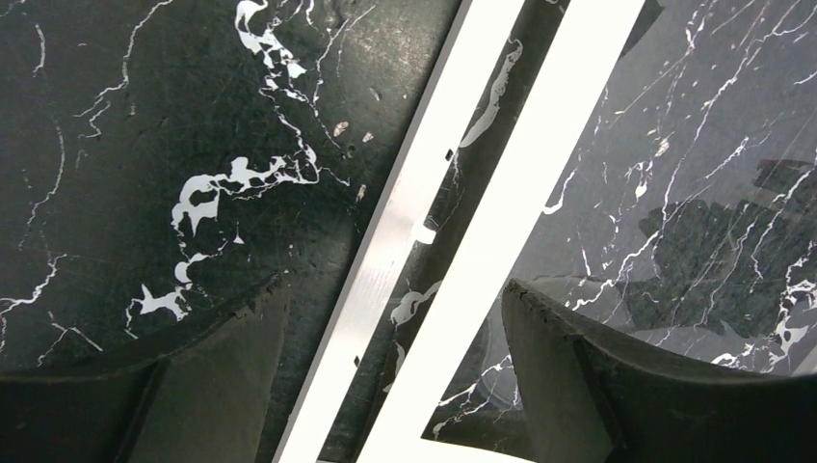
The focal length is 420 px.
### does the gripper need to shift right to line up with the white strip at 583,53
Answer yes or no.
Yes

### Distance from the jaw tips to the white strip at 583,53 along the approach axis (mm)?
About 89 mm

